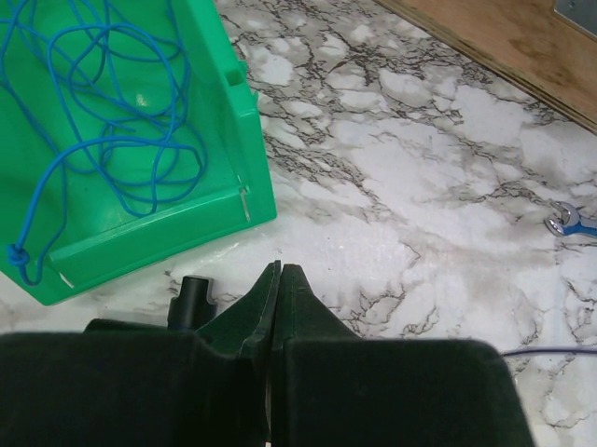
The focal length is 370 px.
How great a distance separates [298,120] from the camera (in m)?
0.237

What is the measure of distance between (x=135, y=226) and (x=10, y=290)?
9.1cm

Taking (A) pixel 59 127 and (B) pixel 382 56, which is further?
(B) pixel 382 56

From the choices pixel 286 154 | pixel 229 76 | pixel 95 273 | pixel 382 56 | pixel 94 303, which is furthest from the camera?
pixel 382 56

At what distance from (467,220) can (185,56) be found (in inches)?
8.38

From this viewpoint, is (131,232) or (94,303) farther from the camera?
(94,303)

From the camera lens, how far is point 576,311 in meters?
0.259

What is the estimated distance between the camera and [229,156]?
0.215 m

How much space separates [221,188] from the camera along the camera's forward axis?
0.218 metres

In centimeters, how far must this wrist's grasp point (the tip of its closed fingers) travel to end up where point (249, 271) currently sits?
7.5

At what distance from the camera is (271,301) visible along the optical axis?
101mm

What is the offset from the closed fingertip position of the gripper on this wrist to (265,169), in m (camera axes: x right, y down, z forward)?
(-0.010, -0.046, 0.022)

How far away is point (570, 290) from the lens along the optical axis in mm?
260

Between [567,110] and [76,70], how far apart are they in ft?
1.102

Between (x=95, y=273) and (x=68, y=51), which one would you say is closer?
(x=95, y=273)

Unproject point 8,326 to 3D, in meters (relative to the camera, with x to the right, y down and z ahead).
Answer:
(-0.156, 0.053, 0.193)

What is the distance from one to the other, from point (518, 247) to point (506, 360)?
0.258 feet

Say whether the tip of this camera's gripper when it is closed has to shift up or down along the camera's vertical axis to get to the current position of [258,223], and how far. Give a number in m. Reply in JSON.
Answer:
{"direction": "up", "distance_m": 0.021}

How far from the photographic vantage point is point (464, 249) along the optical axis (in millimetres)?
248

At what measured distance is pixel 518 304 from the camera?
251mm

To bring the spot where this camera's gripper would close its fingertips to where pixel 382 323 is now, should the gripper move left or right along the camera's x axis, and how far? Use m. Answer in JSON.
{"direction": "right", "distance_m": 0.058}

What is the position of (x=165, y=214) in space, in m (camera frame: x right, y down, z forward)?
(-0.063, -0.006, 0.170)

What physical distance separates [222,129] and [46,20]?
0.124 metres

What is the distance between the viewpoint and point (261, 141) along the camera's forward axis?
15.9 cm

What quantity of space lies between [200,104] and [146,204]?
0.225 ft

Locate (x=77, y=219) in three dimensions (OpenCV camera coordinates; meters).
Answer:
(-0.125, -0.005, 0.203)

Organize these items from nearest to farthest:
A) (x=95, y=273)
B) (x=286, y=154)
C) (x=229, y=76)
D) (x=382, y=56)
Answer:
(x=229, y=76), (x=95, y=273), (x=286, y=154), (x=382, y=56)
